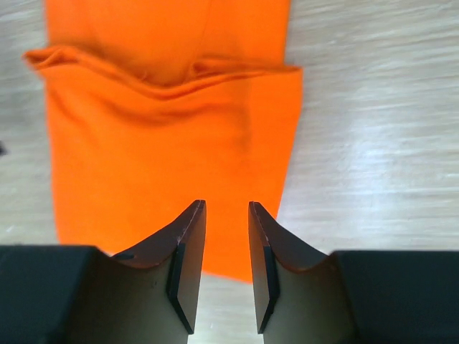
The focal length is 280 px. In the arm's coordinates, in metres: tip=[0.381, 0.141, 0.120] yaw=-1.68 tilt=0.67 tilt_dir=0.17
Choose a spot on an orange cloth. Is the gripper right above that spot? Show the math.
Orange cloth: pixel (174, 96)
Going straight down, the gripper lands at: (251, 168)
Gap right in the image ≈ -0.065 m
Gap up in the image ≈ 0.059 m
Image right, in the arm's axes = (cos(yaw), sin(yaw)) = (cos(-1.68), sin(-1.68)) = (-0.109, -0.994)
Image up, in the arm's axes = (-sin(yaw), cos(yaw)) = (0.994, -0.109)
Move = gap right × image right + gap up × image up = -0.065 × (-0.109, -0.994) + 0.059 × (0.994, -0.109) = (0.066, 0.058) m
Target = tip + move = (0.381, 0.141) + (0.066, 0.058) = (0.447, 0.199) m
Length of the move = √(0.066² + 0.058²) = 0.088 m
Lined up (within 0.02 m)? 0.088 ≥ 0.02, so no
